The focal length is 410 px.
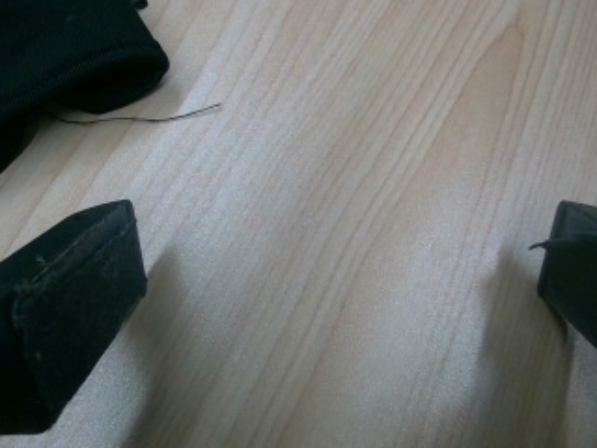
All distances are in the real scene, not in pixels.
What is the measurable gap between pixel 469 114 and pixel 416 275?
0.050 metres

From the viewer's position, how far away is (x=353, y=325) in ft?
0.301

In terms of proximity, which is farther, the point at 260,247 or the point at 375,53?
the point at 375,53

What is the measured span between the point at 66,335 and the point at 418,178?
0.084 m

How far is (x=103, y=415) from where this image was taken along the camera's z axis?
0.086 meters

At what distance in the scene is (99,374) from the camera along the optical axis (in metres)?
0.089

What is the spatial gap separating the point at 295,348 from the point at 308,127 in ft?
0.191

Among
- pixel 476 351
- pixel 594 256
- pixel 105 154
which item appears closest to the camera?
pixel 594 256

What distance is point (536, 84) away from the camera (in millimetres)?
116

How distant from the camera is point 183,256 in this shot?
99mm

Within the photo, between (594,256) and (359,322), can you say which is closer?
(594,256)

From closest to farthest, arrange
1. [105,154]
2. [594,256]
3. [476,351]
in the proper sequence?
1. [594,256]
2. [476,351]
3. [105,154]

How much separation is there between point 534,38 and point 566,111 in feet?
0.091

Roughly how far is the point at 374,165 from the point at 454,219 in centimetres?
2.5

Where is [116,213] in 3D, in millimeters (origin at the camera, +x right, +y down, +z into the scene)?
(-33, -2, 76)

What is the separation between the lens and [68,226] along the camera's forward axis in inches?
2.76

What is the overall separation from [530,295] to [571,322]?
0.062 ft

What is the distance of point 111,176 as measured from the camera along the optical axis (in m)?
0.107

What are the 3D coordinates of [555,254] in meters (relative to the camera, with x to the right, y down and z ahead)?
(0.049, 0.006, 0.074)

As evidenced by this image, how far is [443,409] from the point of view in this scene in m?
0.084

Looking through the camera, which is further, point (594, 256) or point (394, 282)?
point (394, 282)

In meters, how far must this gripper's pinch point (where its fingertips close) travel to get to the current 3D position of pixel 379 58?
0.053

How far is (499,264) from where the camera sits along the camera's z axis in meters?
0.096

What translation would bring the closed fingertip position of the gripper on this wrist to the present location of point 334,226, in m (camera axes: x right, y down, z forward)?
(-0.005, -0.001, -0.010)

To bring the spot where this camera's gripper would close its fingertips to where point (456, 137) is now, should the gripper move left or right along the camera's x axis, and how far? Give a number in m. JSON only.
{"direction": "right", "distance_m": 0.029}

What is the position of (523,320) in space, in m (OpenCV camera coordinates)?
(0.052, 0.022, 0.091)

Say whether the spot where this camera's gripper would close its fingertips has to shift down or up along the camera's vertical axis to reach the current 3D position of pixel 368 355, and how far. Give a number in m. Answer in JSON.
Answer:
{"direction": "down", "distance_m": 0.027}
